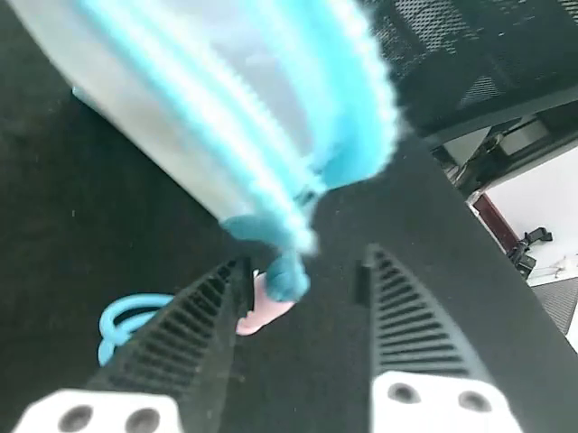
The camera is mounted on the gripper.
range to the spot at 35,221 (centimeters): 19.5
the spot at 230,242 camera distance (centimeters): 24.1
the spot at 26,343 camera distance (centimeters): 17.6
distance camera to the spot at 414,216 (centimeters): 32.7
